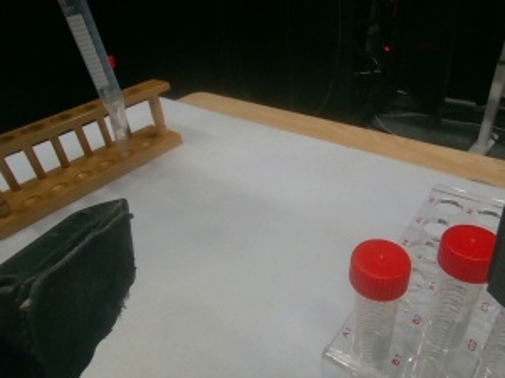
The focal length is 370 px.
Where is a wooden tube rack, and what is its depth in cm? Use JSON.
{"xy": [12, 207], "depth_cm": 37.9}
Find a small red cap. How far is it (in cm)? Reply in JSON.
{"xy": [381, 264], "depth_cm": 12.5}
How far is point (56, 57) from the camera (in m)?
1.096
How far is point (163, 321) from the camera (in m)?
0.265
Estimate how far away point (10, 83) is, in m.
1.008
